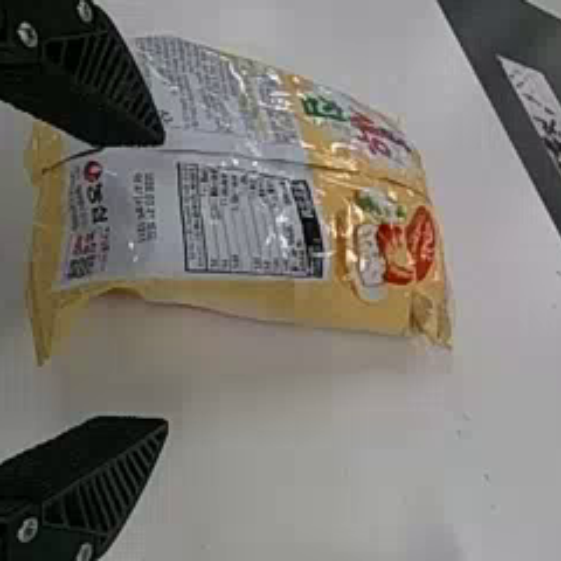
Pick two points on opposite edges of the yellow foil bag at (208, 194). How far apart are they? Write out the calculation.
Actual size ≈ 20.3 cm
Opposite edges: (39, 202), (424, 186)
Apparent size = √((424 − 39)² + (202 − 186)²) = 385 px
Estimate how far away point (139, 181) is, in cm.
21.2
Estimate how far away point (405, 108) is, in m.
0.469
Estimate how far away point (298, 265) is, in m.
0.228
